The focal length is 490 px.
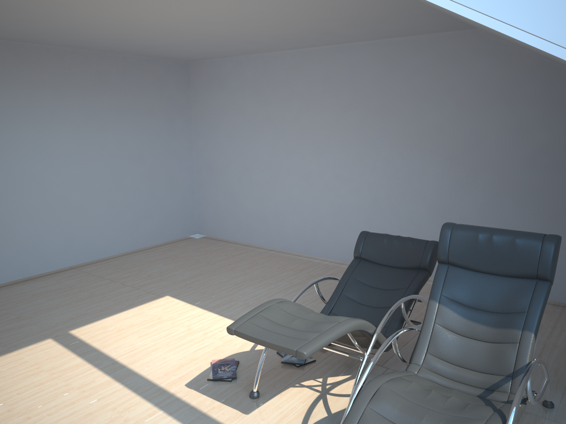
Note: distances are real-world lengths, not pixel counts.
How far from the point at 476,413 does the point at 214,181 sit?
621 cm

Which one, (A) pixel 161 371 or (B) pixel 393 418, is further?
(A) pixel 161 371

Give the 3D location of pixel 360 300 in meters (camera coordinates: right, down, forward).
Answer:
(0.65, 0.74, 4.12)

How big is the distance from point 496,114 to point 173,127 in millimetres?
4827

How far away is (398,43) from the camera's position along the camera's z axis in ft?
19.2

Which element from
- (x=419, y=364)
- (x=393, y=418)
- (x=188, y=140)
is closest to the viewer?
(x=393, y=418)

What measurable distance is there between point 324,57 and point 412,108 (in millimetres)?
1427

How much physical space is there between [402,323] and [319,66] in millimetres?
3982

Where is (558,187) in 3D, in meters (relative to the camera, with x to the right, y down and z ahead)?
(2.85, -0.25, 5.07)

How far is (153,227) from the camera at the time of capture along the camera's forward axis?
7786 mm

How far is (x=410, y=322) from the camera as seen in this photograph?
379 cm

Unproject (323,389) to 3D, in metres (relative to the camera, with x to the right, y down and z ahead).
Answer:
(0.30, 1.33, 3.66)

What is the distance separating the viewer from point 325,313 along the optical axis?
4078 millimetres

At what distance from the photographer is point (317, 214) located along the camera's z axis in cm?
695

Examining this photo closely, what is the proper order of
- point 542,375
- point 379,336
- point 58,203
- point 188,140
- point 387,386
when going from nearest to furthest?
1. point 387,386
2. point 379,336
3. point 542,375
4. point 58,203
5. point 188,140

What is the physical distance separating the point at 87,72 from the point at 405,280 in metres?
5.09

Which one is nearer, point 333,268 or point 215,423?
point 215,423

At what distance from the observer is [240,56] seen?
736cm

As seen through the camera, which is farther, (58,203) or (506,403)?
(58,203)

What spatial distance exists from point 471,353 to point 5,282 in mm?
5487

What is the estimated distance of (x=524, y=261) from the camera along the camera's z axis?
3118 millimetres

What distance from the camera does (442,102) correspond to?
18.5 ft

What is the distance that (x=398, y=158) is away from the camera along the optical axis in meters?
6.09
